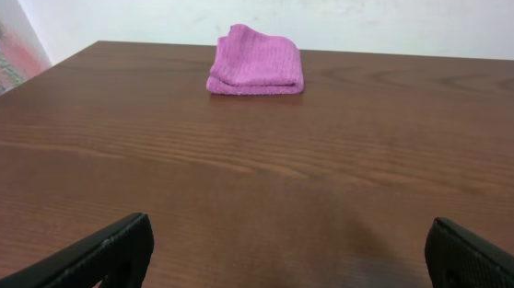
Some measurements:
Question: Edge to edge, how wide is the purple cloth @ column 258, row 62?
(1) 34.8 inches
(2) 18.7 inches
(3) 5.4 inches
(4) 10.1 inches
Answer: 3

